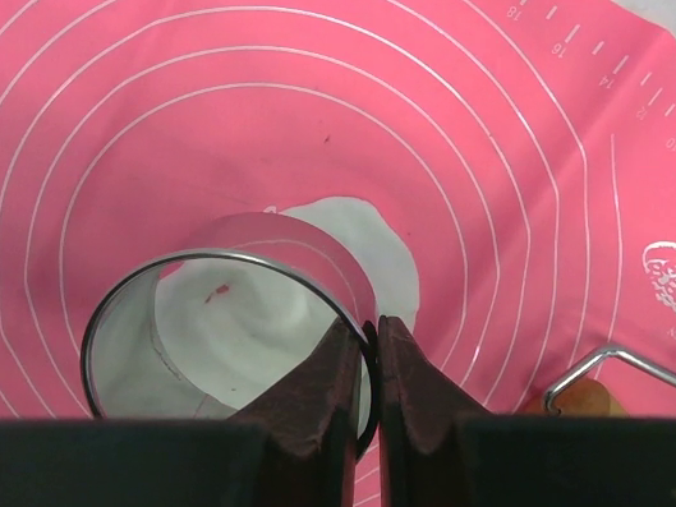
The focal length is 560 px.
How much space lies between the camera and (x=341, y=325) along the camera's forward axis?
5.08 inches

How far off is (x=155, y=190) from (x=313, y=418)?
13.9 cm

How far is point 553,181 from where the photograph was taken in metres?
0.188

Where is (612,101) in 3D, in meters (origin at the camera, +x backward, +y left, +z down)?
(-0.178, -0.092, -0.051)

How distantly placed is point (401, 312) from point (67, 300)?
0.397 feet

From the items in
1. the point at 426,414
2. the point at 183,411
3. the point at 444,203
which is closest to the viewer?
the point at 426,414

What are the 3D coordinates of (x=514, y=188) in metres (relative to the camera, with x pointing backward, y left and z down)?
(-0.190, -0.062, -0.023)

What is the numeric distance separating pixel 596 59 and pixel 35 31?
18.2cm

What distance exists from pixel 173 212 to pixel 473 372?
4.89 inches

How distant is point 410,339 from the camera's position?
12.0cm

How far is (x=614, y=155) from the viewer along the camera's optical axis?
18.5 centimetres

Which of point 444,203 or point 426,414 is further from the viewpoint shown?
point 444,203

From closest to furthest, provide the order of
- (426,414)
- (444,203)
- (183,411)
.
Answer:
(426,414) → (183,411) → (444,203)

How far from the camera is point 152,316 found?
171mm

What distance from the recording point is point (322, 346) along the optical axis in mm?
114

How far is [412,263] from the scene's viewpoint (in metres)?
0.197

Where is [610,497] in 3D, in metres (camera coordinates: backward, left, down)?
(-0.029, -0.015, 0.013)

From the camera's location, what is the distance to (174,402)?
16.9 centimetres

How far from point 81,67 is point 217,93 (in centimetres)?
4.5

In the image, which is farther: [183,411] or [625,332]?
[625,332]

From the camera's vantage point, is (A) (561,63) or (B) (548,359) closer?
(A) (561,63)

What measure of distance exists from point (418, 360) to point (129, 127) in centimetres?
13.6

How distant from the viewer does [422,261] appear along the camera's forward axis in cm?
19.7
